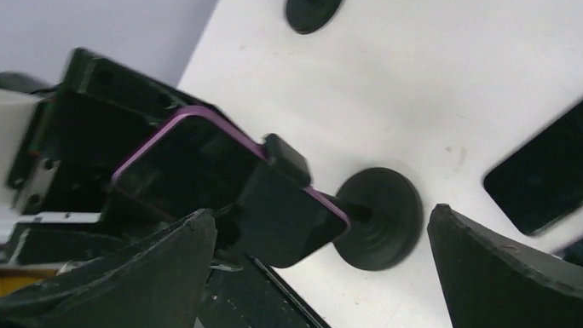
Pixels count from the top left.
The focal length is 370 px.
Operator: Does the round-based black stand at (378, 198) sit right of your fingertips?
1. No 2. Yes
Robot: 2.
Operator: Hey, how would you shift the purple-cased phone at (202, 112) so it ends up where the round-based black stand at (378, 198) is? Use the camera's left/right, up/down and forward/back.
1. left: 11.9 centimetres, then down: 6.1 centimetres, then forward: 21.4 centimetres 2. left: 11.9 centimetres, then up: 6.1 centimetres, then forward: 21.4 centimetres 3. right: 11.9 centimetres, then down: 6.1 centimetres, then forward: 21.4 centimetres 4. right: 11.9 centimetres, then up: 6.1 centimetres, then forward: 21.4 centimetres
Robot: 3.
